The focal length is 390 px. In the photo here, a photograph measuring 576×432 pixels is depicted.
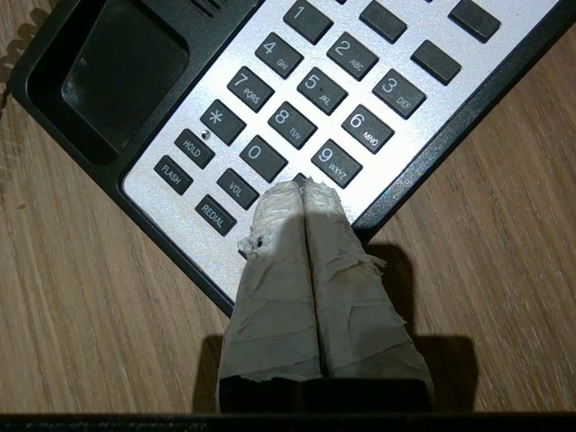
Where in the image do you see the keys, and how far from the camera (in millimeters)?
(293, 126), 132 millimeters

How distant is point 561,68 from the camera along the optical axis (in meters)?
0.168

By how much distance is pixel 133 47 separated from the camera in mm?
153

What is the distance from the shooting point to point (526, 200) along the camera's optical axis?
0.541 ft

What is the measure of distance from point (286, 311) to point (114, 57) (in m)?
0.133

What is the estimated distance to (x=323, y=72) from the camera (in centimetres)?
13.1

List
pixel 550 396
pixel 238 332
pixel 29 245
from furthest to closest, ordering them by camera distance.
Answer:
pixel 29 245, pixel 550 396, pixel 238 332

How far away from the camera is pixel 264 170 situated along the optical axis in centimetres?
13.4

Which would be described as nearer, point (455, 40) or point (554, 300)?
point (455, 40)

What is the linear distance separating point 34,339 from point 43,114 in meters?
0.103

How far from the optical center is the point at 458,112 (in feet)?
0.409

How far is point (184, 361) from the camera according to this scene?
0.554ft

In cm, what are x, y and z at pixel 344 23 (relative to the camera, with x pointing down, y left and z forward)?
(-6.4, -1.9, 13.1)

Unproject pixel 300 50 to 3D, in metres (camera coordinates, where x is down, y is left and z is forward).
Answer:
(-0.057, -0.004, 0.133)

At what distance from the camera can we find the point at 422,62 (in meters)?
0.126

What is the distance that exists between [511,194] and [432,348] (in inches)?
2.82

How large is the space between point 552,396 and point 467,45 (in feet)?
0.452

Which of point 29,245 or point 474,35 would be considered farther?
point 29,245
